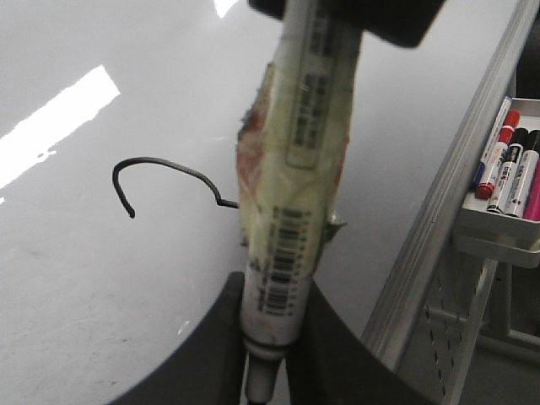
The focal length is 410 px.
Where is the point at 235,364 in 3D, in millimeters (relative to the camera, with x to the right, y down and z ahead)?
(-7, 35, 81)

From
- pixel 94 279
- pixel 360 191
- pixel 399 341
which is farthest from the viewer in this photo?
pixel 360 191

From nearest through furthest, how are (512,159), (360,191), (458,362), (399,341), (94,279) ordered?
(94,279)
(399,341)
(360,191)
(512,159)
(458,362)

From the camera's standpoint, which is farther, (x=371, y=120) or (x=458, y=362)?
(x=458, y=362)

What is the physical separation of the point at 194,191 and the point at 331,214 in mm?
115

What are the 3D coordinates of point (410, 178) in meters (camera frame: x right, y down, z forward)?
(0.082, -0.003, 0.243)

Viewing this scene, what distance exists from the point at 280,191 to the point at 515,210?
1.316 ft

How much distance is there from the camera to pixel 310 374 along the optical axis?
7.6 cm

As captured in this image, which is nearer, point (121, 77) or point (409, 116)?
point (121, 77)

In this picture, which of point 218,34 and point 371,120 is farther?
point 371,120

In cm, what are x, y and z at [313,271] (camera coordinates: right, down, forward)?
(0.9, 1.8, 8.3)

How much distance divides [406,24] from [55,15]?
19.1 centimetres

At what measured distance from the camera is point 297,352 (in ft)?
0.29

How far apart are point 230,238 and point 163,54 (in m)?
0.10

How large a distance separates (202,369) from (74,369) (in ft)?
0.33

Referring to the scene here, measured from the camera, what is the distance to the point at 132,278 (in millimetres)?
163

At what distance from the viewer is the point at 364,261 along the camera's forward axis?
206 mm

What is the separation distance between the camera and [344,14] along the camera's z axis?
0.214ft

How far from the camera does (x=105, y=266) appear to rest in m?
0.16

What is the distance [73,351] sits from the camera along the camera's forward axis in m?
0.15

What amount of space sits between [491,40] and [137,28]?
28.1cm

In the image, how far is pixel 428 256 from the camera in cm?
21.4

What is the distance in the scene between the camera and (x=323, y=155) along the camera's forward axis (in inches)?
2.85
